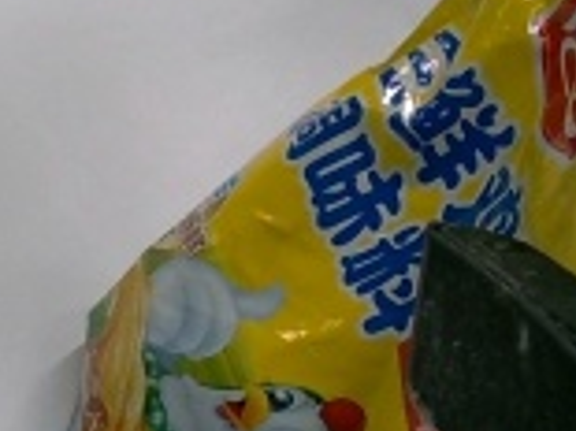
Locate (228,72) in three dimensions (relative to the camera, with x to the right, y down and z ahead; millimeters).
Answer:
(-29, -65, 373)

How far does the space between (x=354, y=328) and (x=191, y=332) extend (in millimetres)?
40

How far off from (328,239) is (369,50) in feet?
0.88

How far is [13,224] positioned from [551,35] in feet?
0.58

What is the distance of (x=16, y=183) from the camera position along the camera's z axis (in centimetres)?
27.8

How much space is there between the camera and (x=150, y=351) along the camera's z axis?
20.1 cm

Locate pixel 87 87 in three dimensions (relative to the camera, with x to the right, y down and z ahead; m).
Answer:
(-0.081, -0.052, 0.320)

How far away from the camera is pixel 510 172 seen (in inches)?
6.83

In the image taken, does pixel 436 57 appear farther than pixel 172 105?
No

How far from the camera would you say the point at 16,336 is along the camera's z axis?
248mm

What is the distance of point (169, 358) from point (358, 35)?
28.3 cm

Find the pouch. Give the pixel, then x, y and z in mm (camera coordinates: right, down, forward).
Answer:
(366, 325), at (16, 24, 183)

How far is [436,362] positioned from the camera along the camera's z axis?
0.11 meters

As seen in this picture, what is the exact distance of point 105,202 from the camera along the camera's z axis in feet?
0.97

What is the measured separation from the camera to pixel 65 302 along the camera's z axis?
10.43 inches

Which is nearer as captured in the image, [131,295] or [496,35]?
[496,35]

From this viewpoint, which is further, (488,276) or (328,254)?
(328,254)

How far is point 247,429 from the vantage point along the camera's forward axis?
184 millimetres
